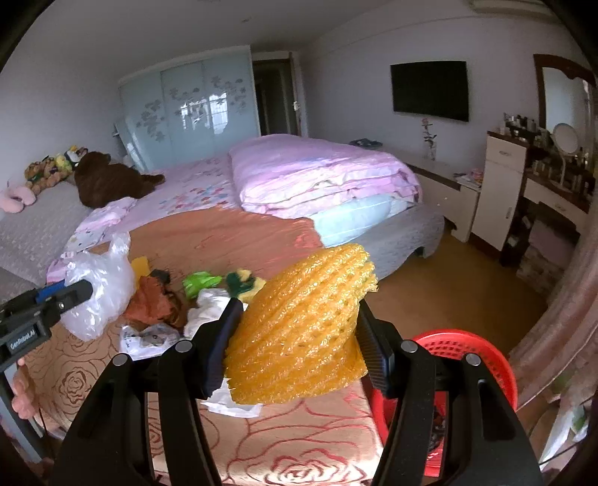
- pink bed (x, y): [318, 176]
- the brown plush toy near [108, 180] observed depth (m): 1.202
- Euclidean distance pixel [141, 88] to pixel [336, 75] (m): 3.063
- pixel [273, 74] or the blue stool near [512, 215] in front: Not in this picture.
- camera-to-pixel [254, 432] distance (m): 0.150
